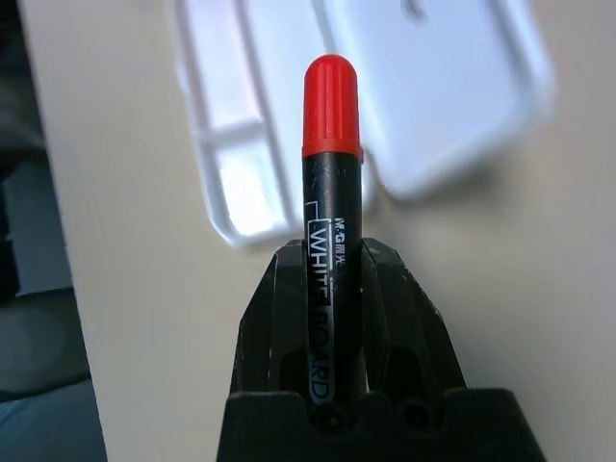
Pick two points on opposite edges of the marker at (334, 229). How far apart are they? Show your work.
Actual size ≈ 1.7 cm
Opposite edges: (304, 229), (360, 229)
Size in pixels = 360 - 304 = 56 px
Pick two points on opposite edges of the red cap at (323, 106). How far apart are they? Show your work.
Actual size ≈ 1.7 cm
Opposite edges: (304, 106), (357, 106)
Size in pixels = 357 - 304 = 53 px
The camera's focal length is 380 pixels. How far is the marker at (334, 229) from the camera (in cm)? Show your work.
Depth = focal length · actual size / size in pixels = 380 · 1.7 / 56 = 11.5 cm
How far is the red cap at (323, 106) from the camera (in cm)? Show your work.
Depth = focal length · actual size / size in pixels = 380 · 1.7 / 53 = 12.2 cm
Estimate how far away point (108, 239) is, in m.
0.213
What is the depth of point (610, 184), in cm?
19.0
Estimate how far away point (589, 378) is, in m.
0.175
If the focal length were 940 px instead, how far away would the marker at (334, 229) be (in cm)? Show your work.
Depth = focal length · actual size / size in pixels = 940 · 1.7 / 56 = 28.5 cm
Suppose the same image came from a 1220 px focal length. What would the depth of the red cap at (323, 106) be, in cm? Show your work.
Depth = focal length · actual size / size in pixels = 1220 · 1.7 / 53 = 39.1 cm
